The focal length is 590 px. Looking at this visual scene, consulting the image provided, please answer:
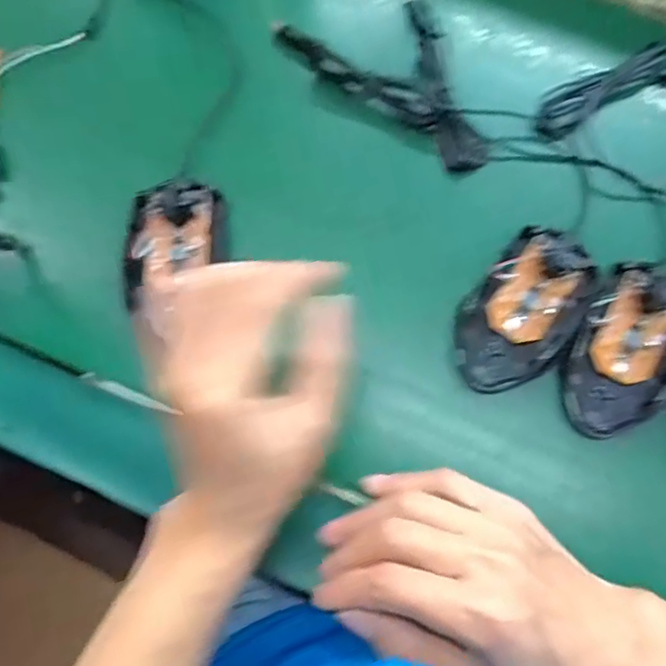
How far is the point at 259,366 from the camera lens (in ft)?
0.85

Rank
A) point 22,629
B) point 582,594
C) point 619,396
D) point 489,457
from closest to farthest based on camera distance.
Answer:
point 582,594
point 619,396
point 489,457
point 22,629

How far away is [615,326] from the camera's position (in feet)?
1.15

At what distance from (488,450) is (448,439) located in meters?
0.04

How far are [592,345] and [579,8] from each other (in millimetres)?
257

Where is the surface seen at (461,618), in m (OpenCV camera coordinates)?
(0.050, 0.109, 0.223)

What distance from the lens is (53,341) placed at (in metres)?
0.43

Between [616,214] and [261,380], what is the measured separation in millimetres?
277

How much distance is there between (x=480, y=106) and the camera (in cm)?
39.9

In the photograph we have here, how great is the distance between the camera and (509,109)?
15.53 inches

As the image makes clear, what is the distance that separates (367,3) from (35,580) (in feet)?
2.13

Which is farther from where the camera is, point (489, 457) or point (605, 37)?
point (489, 457)

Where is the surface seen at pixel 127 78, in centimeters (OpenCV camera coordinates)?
(-15.2, -19.2, 46.6)

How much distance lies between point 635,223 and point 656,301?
6.8 centimetres

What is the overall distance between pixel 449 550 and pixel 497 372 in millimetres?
146

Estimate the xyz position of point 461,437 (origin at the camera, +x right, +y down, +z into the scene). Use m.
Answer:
(0.130, 0.104, 0.579)

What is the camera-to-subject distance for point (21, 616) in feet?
2.16

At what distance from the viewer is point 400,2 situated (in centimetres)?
44.2

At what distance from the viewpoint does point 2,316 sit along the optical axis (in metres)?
0.41

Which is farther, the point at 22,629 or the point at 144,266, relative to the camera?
the point at 22,629

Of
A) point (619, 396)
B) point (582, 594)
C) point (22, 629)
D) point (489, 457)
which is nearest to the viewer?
point (582, 594)

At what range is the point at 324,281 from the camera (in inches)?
10.67

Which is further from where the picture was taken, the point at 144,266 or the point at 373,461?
the point at 373,461
